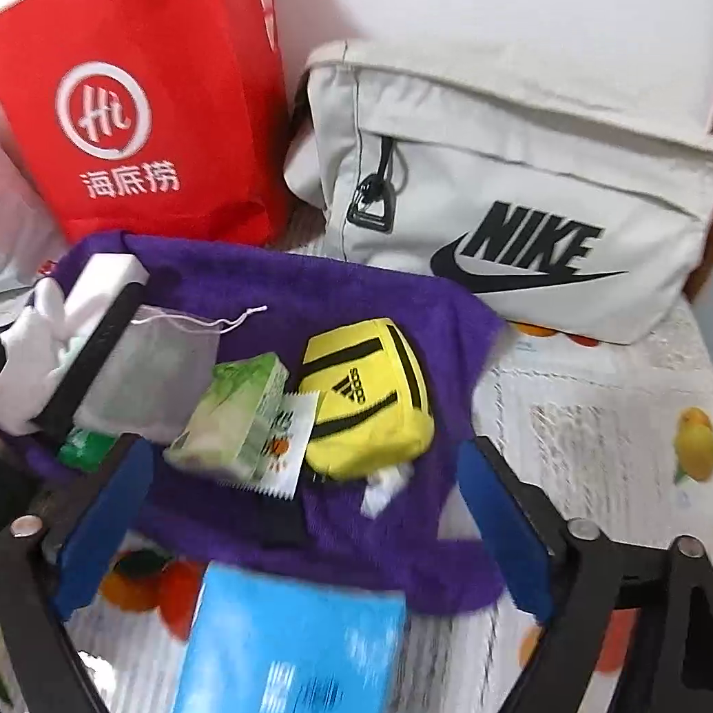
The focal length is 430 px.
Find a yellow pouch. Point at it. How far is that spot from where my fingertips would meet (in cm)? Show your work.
Where the fingertips would meet: pixel (308, 441), depth ≈ 12.9 cm
Yellow pouch: pixel (374, 419), depth ≈ 20.9 cm
Forward = object depth - fingertip depth = 20.9 - 12.9 = 8.0 cm
Right of the fingertips ≈ 3.4 cm
Down from the fingertips ≈ 1.2 cm
Distance = √(forward² + right² + down²) = √(8.0² + 3.4² + 1.2²) = 8.8 cm
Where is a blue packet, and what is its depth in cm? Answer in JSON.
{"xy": [290, 665], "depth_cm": 12.7}
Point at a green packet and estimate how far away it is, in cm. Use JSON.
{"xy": [225, 438], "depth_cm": 21.8}
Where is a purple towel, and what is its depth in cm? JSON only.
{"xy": [424, 301], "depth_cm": 27.8}
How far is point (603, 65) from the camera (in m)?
0.274
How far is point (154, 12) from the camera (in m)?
0.207
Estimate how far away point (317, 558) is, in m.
0.186
